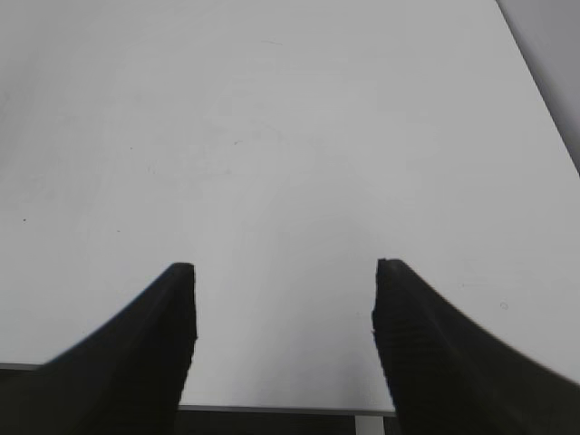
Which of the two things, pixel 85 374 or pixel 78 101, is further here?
pixel 78 101

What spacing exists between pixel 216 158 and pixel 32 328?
0.678 feet

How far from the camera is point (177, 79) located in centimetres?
49.5

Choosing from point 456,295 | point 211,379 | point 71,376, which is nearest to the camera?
point 71,376

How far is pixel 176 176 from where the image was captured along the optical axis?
417mm

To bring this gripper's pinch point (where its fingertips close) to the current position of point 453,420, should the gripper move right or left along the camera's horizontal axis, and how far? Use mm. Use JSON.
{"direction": "right", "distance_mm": 27}

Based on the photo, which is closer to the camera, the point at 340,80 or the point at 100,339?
the point at 100,339

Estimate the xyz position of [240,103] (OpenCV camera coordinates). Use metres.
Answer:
(-0.055, -0.104, 0.478)

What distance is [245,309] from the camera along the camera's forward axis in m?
0.34

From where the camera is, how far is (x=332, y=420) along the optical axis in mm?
319

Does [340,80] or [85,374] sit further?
[340,80]

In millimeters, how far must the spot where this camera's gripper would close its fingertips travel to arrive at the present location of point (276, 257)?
251

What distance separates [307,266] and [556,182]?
0.848ft

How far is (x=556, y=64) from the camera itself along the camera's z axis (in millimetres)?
501

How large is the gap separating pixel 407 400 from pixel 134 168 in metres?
0.37

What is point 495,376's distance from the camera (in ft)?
0.23

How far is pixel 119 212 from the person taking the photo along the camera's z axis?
15.42 inches

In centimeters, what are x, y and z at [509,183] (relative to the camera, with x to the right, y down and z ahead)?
(20.7, -1.6, 42.6)

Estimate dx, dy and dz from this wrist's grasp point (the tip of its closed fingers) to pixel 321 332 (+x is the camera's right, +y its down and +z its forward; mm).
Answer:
(23, 74, 214)

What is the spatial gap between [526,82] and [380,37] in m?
0.18

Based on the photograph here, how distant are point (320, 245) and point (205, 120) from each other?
18.4 cm

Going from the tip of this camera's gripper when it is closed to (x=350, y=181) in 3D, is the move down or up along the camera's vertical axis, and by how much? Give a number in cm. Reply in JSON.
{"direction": "up", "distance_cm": 4.3}

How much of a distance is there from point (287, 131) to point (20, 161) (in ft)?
0.83

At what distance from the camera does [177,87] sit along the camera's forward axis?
1.601 feet

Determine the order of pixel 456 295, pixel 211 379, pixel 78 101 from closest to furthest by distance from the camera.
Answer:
pixel 211 379 < pixel 456 295 < pixel 78 101

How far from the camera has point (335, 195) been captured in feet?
1.35

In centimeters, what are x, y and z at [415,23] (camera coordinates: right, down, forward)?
(15.8, -22.7, 57.3)
